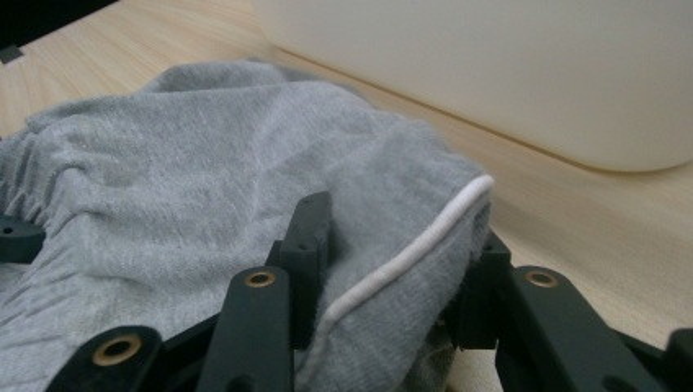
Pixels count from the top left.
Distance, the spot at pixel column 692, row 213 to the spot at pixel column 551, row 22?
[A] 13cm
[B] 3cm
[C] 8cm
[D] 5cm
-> C
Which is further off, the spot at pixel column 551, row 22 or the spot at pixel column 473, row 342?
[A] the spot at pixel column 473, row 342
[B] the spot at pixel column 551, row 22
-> B
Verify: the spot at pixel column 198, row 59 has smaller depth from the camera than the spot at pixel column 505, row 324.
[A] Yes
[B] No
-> B
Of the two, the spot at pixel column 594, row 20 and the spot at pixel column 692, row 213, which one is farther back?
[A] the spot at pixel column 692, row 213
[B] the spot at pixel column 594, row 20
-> A
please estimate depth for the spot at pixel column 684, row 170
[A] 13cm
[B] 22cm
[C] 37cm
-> A
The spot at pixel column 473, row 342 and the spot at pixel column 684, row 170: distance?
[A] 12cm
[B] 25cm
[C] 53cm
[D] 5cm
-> A
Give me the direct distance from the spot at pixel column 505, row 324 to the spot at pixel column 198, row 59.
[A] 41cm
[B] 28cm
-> B
